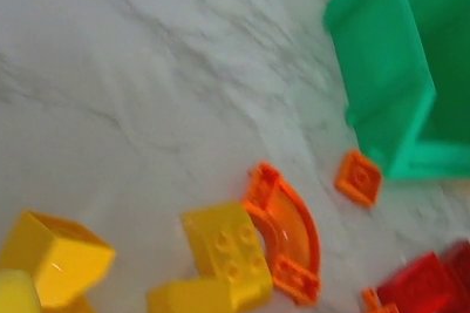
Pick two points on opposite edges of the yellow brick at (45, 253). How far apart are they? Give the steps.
Real size ≈ 4.0 cm
Edge pixels: (13, 229), (90, 286)
Apparent size = √((90 − 13)² + (286 − 229)²) = 96 px
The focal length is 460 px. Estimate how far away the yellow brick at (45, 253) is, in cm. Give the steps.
Distance = focal length × real size / apparent size = 460 × 4.0 / 96 = 19.2 cm
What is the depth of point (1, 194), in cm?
21.3
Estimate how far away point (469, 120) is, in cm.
39.1
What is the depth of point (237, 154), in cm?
29.4
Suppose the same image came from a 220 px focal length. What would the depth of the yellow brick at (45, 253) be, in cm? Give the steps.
Distance = focal length × real size / apparent size = 220 × 4.0 / 96 = 9.2 cm
